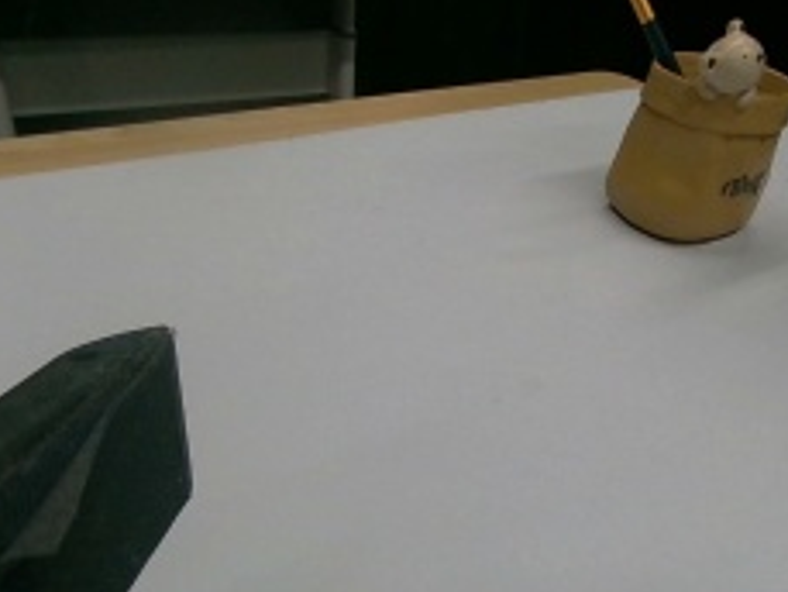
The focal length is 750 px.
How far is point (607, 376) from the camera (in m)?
0.284
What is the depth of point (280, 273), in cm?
31.4
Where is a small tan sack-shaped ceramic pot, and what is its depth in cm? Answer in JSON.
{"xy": [696, 149], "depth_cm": 35.5}
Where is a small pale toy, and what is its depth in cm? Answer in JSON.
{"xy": [731, 63], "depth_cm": 32.5}
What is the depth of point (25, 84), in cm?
147.5
